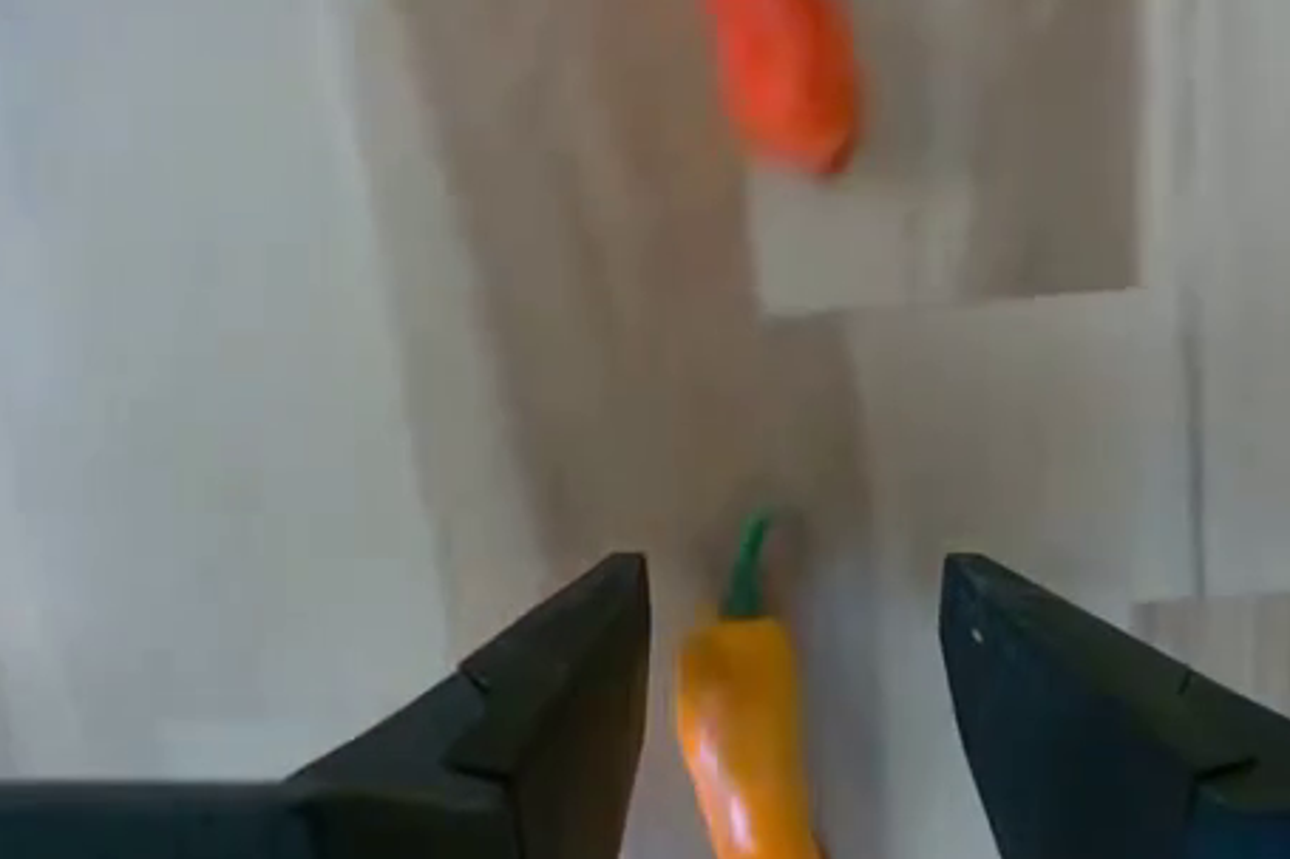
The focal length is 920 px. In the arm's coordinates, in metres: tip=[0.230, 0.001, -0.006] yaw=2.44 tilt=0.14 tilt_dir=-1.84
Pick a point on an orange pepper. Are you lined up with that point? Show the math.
Orange pepper: at (747, 764)
Spot straight below the gripper: (806, 578)
Offset right in the picture ≈ -0.007 m
Offset up in the picture ≈ -0.020 m
Picture right, in the arm's axes = (cos(yaw), sin(yaw)) = (cos(2.44), sin(2.44)) = (-0.764, 0.645)
Picture up, in the arm's axes = (-sin(yaw), cos(yaw)) = (-0.645, -0.764)
Move = offset right * picture right + offset up * picture up = -0.007 * (-0.764, 0.645) + (-0.020) * (-0.645, -0.764) = (0.018, 0.011) m
New position = tip + move = (0.230, 0.001) + (0.018, 0.011) = (0.248, 0.012) m
Length of the move = sqrt(0.018^2 + 0.011^2) = 0.021 m
Lined up (within 0.02 m)? 0.021 >= 0.02, so no
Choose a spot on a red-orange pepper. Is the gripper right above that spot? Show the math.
Red-orange pepper: at (775, 38)
Spot straight below the gripper: (806, 578)
Offset right in the picture ≈ -0.003 m
Offset up in the picture ≈ 0.063 m
Picture right, in the arm's axes = (cos(yaw), sin(yaw)) = (cos(2.44), sin(2.44)) = (-0.764, 0.645)
Picture up, in the arm's axes = (-sin(yaw), cos(yaw)) = (-0.645, -0.764)
Move = offset right * picture right + offset up * picture up = -0.003 * (-0.764, 0.645) + 0.063 * (-0.645, -0.764) = (-0.038, -0.050) m
New position = tip + move = (0.230, 0.001) + (-0.038, -0.050) = (0.192, -0.049) m
Length of the move = sqrt((-0.038)^2 + (-0.050)^2) = 0.063 m
Lined up (within 0.02 m)? 0.063 >= 0.02, so no
